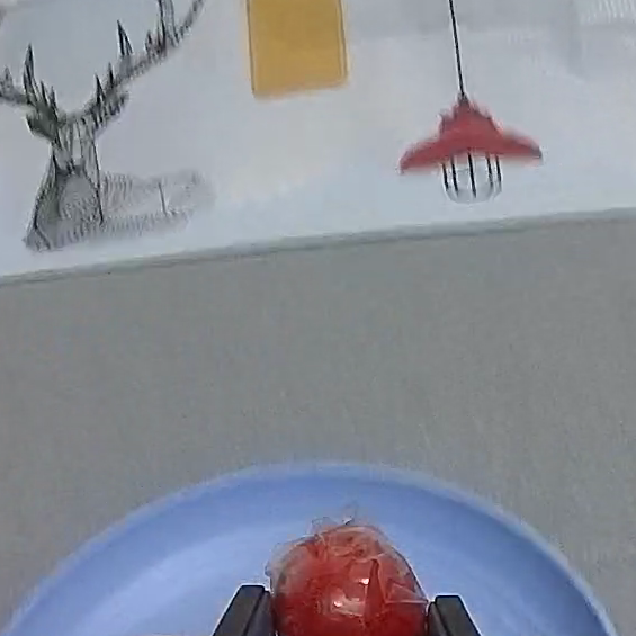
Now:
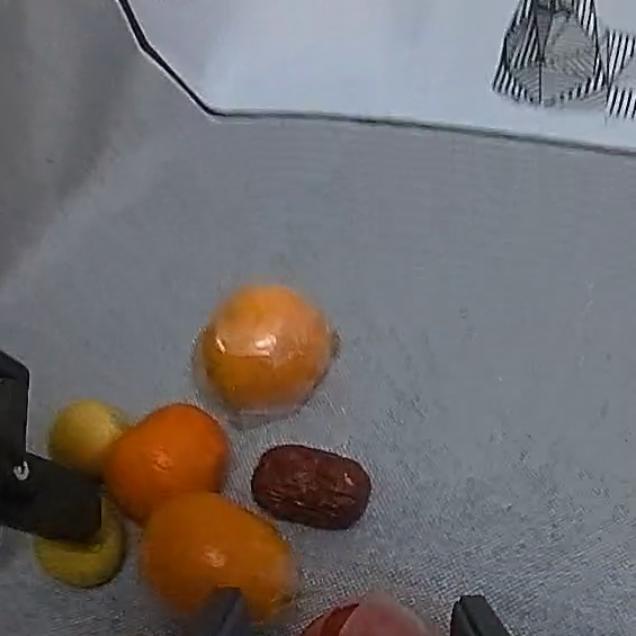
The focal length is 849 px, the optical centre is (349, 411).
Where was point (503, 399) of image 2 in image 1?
[0, 452]
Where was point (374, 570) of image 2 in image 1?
out of view
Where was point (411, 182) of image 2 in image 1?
out of view
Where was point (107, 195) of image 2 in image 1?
out of view
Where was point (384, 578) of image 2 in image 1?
out of view
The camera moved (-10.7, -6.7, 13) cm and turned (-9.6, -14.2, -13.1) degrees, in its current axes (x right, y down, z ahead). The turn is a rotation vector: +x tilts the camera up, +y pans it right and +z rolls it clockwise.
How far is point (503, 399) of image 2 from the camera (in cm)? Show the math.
Same point in image 1: (0, 452)
Lens distortion: too large to triangulate
Depth ≈ 25.8 cm
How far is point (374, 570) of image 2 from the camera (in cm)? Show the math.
Same point in image 1: out of view, so can't triangulate
Depth ≈ 22.8 cm
